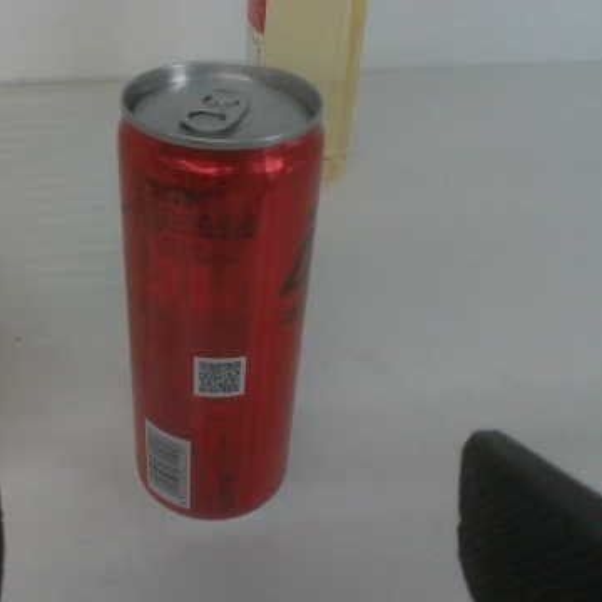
(1) Can you tell how far the can located at (223, 301) is from the camera? Tell me briefly.
Solution: The depth is 20.1 centimeters.
(2) In the real world, how wide is the can located at (223, 301)? Tell me briefly.
Solution: roughly 5.1 centimeters
(3) What length does the can located at (223, 301) have? Tell me briefly.
Solution: That's around 14.9 centimeters.
(4) Between the yellow bottle located at (313, 59) and the can located at (223, 301), how far is it? Tell me briefly.
Solution: Somewhere around 26.3 centimeters.
